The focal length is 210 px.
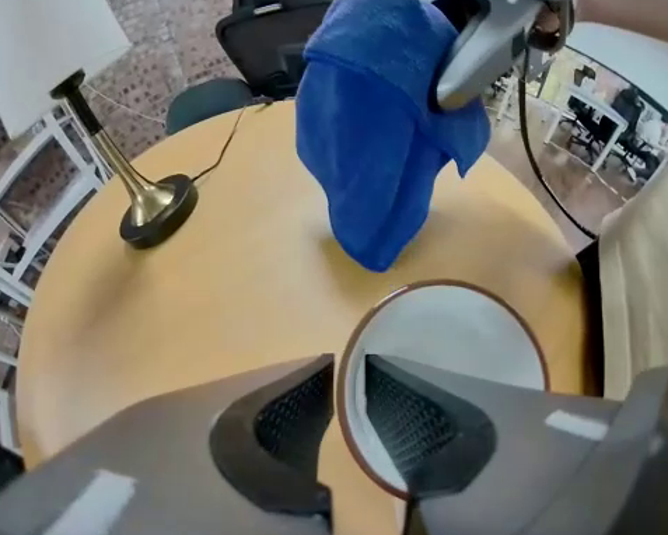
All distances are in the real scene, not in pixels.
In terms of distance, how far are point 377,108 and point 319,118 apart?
3.7 centimetres

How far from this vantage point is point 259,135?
34.8 centimetres

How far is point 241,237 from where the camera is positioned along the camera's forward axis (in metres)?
0.22

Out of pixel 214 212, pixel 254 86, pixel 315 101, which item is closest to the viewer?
pixel 315 101

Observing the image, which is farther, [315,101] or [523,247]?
[523,247]

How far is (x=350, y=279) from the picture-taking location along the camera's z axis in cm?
18.7

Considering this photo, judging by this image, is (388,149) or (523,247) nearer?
(388,149)

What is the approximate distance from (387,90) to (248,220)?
0.20 m

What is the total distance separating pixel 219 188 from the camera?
0.904ft

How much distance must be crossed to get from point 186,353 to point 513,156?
2.60 metres

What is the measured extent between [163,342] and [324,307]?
163 millimetres

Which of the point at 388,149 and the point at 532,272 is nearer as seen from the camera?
the point at 388,149

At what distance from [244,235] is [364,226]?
144mm

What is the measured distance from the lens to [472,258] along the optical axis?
0.601 feet

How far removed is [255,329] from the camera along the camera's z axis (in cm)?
17.2

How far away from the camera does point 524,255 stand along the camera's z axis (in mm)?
177

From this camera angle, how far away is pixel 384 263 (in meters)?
0.17

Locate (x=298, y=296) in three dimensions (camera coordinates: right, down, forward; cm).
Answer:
(-3.1, 2.5, 18.4)

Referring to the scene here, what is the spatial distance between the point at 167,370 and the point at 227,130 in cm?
45.7

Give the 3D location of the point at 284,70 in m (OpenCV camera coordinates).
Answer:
(-0.200, -0.746, 0.613)

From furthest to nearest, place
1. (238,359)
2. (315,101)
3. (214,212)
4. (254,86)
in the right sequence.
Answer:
(254,86) → (214,212) → (238,359) → (315,101)

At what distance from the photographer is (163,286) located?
20.3 cm

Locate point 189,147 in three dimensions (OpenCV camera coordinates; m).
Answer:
(-0.316, -0.254, 0.371)
